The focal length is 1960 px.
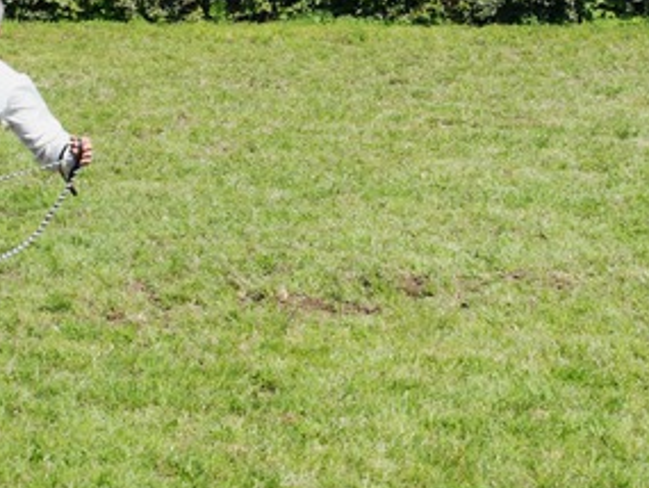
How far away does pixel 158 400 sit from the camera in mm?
10577

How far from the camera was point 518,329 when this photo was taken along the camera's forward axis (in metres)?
11.8

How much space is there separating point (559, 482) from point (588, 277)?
3.64 meters

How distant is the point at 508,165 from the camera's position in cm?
1579

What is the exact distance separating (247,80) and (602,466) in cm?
983

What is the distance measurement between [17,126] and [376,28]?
13295 mm

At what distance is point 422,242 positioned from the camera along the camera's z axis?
13543mm

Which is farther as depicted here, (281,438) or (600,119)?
(600,119)

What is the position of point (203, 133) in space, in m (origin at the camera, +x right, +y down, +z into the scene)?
(-1.03, -0.94, 16.69)

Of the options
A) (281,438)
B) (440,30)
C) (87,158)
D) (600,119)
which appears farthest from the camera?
(440,30)

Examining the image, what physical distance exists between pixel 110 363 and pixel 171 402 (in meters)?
0.70

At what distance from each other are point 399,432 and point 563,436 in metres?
0.84

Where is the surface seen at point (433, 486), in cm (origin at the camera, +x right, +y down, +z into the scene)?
(52, 116, 941)

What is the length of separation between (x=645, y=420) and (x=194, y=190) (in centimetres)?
543

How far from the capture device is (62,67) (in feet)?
63.3

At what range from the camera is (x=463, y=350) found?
1142 centimetres

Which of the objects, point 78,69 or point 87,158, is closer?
point 87,158

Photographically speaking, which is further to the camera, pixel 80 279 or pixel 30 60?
pixel 30 60

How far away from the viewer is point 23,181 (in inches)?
590

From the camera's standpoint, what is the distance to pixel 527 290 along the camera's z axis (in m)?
12.6

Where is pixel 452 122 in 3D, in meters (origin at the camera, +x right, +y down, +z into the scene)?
(1.13, -1.08, 17.35)

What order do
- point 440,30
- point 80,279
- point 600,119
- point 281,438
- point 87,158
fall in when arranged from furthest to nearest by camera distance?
point 440,30
point 600,119
point 80,279
point 281,438
point 87,158

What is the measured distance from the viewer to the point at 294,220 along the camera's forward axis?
14053mm
